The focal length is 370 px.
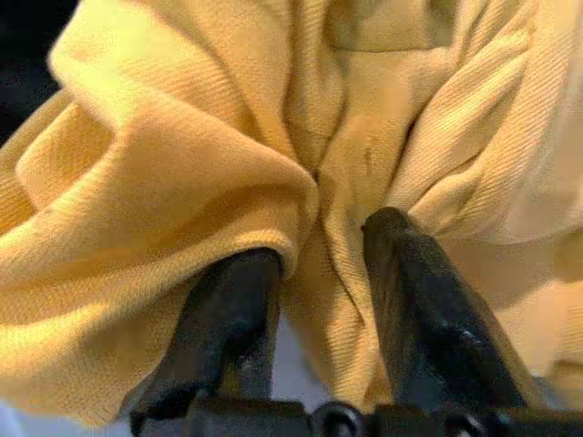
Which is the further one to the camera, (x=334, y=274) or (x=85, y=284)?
(x=334, y=274)

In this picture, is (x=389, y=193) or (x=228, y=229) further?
(x=389, y=193)

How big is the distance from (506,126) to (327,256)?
0.171 ft

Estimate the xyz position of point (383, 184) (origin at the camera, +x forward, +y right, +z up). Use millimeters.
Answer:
(99, 25, 8)

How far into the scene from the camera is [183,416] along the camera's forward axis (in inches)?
2.61

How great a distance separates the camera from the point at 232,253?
0.222ft

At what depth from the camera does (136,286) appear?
67mm

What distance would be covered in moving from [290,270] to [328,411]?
0.091ft

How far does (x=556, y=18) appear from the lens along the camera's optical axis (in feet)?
0.253

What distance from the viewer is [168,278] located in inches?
2.65

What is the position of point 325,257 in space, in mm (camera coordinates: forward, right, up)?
(95, 9, -11)

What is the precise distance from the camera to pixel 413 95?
9.6 cm

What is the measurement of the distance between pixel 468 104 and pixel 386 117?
2.1 centimetres

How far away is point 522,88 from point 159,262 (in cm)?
8.5

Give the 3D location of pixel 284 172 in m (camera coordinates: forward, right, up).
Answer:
(0.080, -0.001, 0.009)

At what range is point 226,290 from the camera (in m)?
0.062

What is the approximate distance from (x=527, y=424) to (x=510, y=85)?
0.222 feet

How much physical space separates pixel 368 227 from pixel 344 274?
15 millimetres

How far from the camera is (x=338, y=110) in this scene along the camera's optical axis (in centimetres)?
9.7

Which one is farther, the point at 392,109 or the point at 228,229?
the point at 392,109

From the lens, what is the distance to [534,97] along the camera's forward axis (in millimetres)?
84
